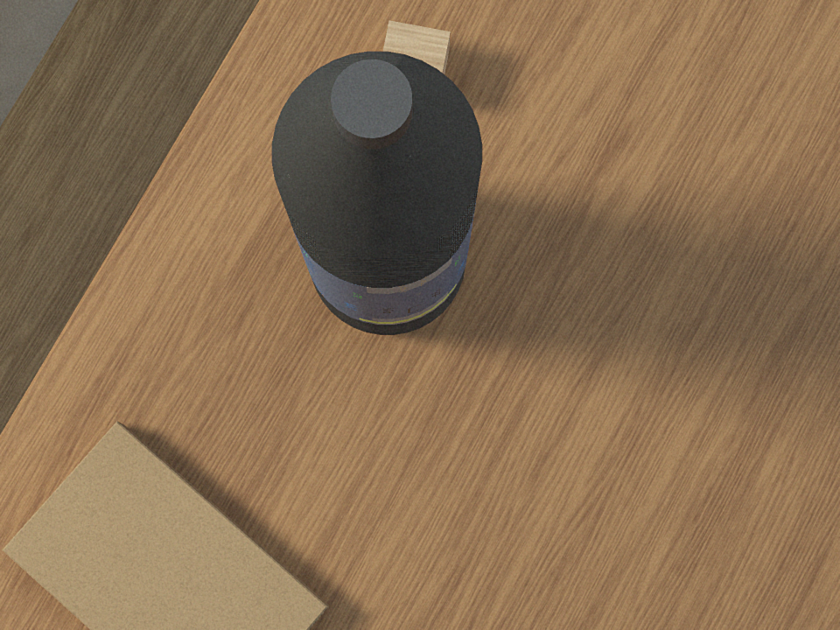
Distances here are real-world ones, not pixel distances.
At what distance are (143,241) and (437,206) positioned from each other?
0.975ft

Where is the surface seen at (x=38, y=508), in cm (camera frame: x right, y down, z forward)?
(-20.4, 10.4, 85.3)

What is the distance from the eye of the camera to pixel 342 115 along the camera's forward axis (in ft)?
1.923

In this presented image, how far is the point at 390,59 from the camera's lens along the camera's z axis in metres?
0.656

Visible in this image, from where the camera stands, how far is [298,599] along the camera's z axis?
2.773 feet

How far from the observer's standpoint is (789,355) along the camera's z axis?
2.908 feet

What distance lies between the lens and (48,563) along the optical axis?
0.848m

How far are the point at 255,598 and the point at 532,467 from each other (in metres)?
0.166

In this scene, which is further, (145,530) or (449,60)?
(449,60)

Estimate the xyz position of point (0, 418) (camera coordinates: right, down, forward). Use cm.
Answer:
(-42.3, 10.4, 160.9)

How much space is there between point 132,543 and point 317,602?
0.338ft

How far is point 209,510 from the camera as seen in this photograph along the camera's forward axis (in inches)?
33.56

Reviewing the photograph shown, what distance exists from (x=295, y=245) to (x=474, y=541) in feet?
0.630

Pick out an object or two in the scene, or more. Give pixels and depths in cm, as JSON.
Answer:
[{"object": "box", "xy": [153, 551], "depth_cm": 84.9}]

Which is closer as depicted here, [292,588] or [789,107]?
[292,588]

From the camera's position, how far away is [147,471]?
85.6 cm

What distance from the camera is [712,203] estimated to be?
2.951 ft

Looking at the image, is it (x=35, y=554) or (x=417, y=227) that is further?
(x=35, y=554)
